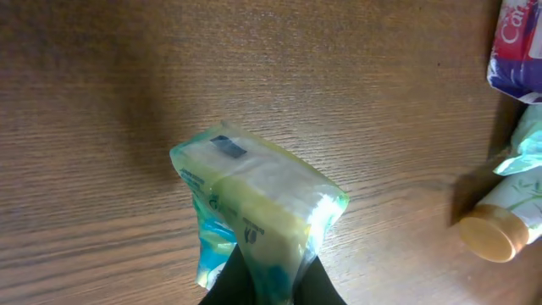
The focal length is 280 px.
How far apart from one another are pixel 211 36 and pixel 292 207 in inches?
3.76

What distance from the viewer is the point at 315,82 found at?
6.32 inches

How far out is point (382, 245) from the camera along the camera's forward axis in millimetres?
244

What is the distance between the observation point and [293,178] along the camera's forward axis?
0.082m

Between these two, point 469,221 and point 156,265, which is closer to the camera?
point 156,265

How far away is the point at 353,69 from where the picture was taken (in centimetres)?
16.8

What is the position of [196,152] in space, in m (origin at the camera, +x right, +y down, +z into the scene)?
(-0.023, 0.000, 0.088)

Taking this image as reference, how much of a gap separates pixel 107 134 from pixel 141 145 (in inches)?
0.58

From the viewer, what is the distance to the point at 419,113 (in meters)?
0.206

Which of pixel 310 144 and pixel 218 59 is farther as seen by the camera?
pixel 310 144

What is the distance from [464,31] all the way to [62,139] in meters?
0.257

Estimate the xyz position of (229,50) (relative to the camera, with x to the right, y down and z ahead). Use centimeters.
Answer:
(-1.9, -5.0, 13.5)

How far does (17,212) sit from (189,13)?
0.383 feet

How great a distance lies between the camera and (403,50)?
0.588ft

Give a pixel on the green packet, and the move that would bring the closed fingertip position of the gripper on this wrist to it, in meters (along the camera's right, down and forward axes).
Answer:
(253,211), offset (-0.004, -0.019, -0.022)

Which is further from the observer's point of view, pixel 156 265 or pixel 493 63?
pixel 493 63

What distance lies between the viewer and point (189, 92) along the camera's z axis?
0.134 meters

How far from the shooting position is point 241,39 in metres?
0.135
